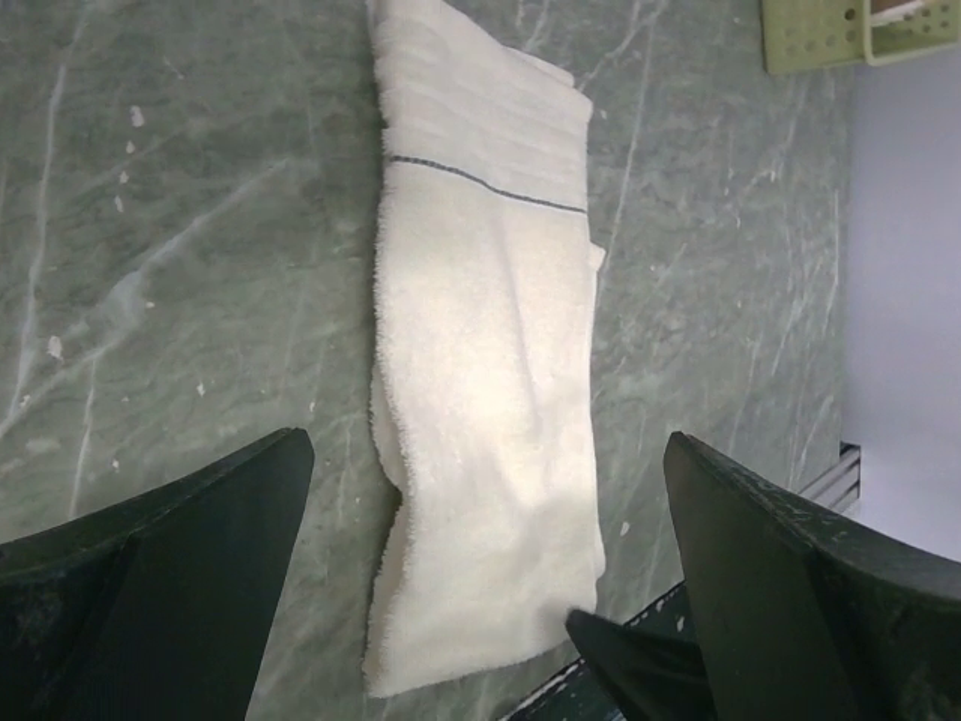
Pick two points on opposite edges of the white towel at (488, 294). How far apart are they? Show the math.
Real size ~ 30.6 cm
Edge pixels: (483, 669), (493, 40)
Apparent size = sqrt((493 - 483)**2 + (669 - 40)**2) = 629 px
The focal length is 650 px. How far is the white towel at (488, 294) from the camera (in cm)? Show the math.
Depth = focal length * real size / apparent size = 650 * 30.6 / 629 = 31.6 cm
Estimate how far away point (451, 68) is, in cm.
27.8
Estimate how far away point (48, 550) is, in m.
0.08
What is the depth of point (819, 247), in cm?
65.3
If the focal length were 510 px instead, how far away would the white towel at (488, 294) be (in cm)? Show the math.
Depth = focal length * real size / apparent size = 510 * 30.6 / 629 = 24.8 cm
